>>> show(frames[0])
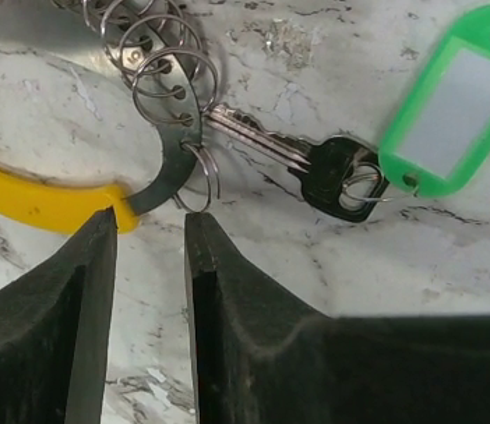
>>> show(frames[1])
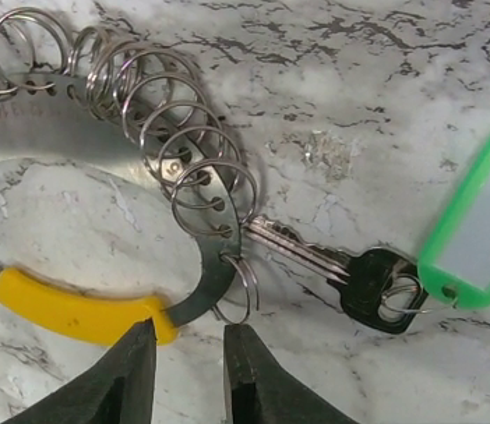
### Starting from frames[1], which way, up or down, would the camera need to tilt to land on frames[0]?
Down.

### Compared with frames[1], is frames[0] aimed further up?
No.

